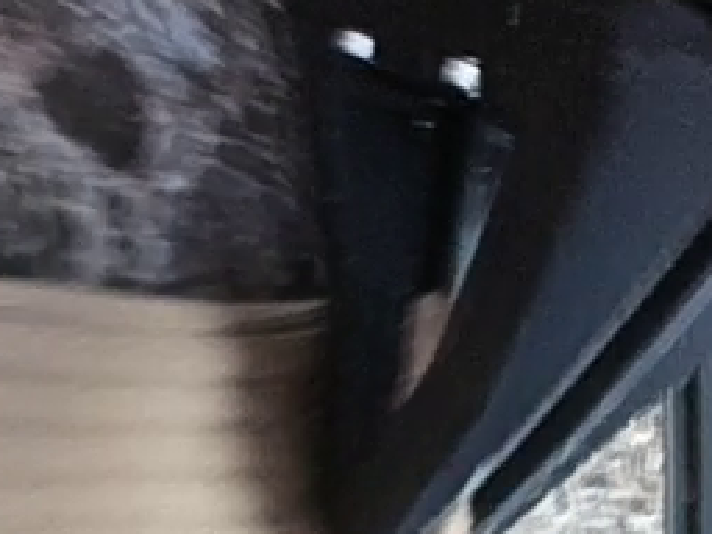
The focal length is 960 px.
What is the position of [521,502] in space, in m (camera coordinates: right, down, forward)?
(0.022, 0.030, 0.121)

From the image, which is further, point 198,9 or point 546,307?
point 198,9

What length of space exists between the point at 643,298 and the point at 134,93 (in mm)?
69

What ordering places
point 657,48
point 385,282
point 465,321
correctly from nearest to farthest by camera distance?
point 657,48 < point 465,321 < point 385,282

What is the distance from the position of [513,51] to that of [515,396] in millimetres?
36

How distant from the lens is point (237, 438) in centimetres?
12.5

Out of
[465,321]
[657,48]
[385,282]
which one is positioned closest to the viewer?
[657,48]

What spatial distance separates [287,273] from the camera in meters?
0.136

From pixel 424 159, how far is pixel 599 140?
0.159ft

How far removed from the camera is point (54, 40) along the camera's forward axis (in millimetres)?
116

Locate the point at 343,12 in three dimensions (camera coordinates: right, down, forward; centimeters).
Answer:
(-0.1, -3.1, 11.6)

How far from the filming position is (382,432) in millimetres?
117

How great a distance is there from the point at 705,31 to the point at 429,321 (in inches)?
2.36

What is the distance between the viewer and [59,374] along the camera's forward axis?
0.110 meters

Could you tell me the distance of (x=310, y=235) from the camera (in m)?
0.139

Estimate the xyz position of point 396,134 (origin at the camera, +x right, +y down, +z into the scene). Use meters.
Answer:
(0.006, -0.018, 0.127)

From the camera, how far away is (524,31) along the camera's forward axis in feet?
0.281

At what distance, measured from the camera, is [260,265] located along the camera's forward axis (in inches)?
5.22

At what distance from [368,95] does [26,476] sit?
0.065 meters

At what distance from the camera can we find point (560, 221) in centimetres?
8.8

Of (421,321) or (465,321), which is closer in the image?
(465,321)

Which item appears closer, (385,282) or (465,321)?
(465,321)
